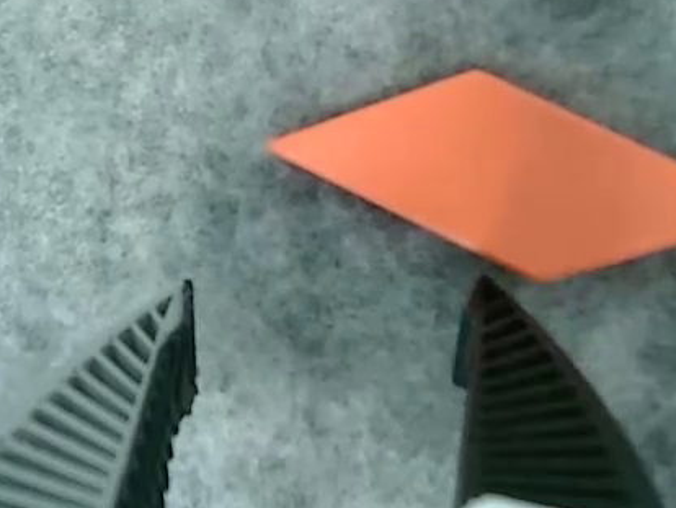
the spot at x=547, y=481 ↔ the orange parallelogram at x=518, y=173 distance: 2 in
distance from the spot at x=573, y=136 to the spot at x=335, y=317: 2 in
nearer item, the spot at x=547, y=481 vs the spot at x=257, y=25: The spot at x=547, y=481
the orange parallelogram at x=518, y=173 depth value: 5 in
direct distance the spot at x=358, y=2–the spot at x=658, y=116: 2 in
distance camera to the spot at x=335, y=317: 5 in
